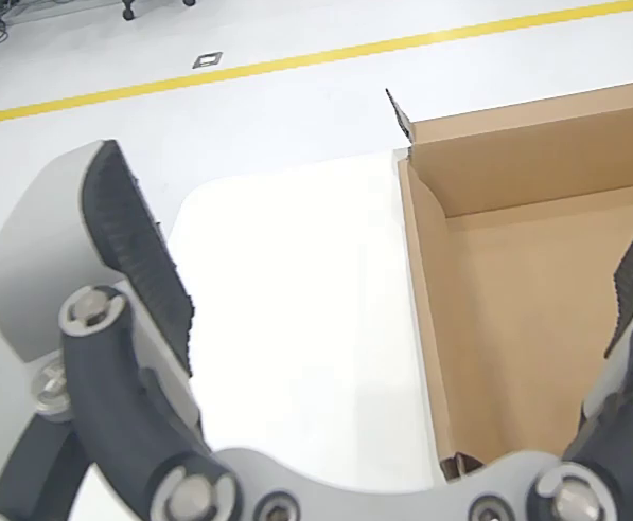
Let me know the depth of the spot at (389, 302).
(a) 7.5 inches (b) 59.0 inches (c) 14.9 inches (d) 29.6 inches
(c) 14.9 inches
Find the distance between the spot at (578, 318) and the camera.
(a) 12.3 inches (b) 21.0 inches (c) 35.9 inches (d) 61.3 inches
(a) 12.3 inches
Does the spot at (421, 13) appear closer to the camera than the spot at (77, 462) in this picture?
(a) Yes (b) No
(b) No
Range to the spot at (20, 469)?
(a) 1.2 inches (b) 2.0 inches (c) 3.4 inches (d) 0.7 inches
(c) 3.4 inches
Find the depth of the spot at (262, 505).
(a) 9.4 inches (b) 17.6 inches (c) 2.7 inches (d) 5.0 inches
(c) 2.7 inches
